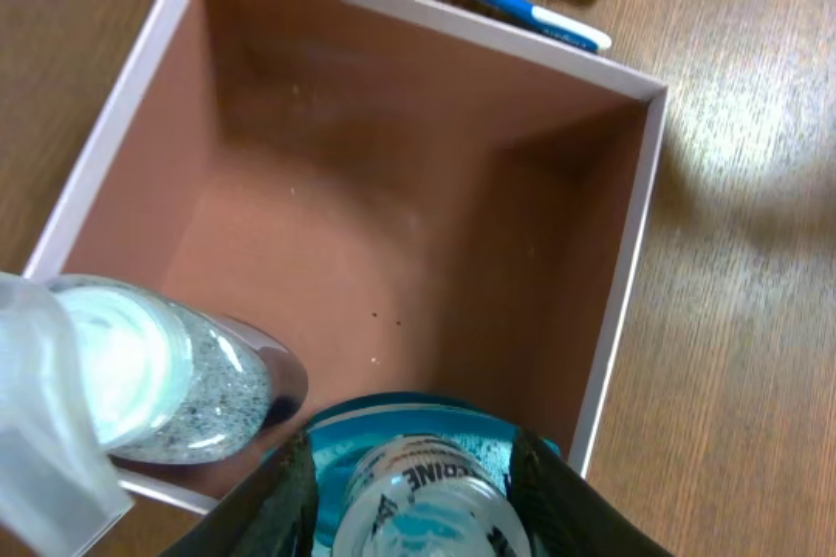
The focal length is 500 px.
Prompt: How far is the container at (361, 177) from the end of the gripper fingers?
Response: Roughly 20.0cm.

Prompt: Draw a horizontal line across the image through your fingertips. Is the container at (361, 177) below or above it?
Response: Above.

